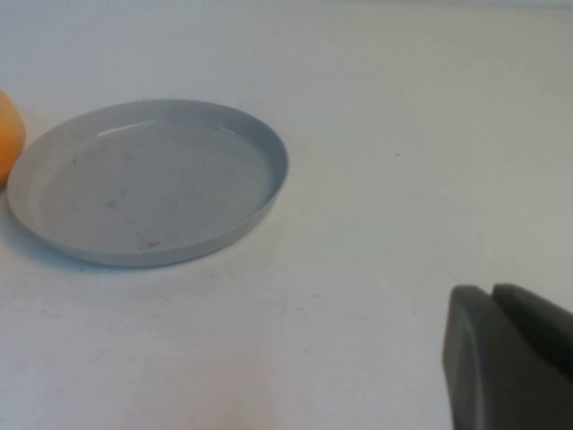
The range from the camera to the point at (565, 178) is 17 inches.
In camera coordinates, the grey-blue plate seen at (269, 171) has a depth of 16 inches.
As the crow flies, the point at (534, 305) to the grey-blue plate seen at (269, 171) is 12 inches.
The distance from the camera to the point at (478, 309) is 4 inches.
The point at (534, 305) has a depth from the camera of 4 inches.
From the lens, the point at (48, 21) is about 23 inches away.
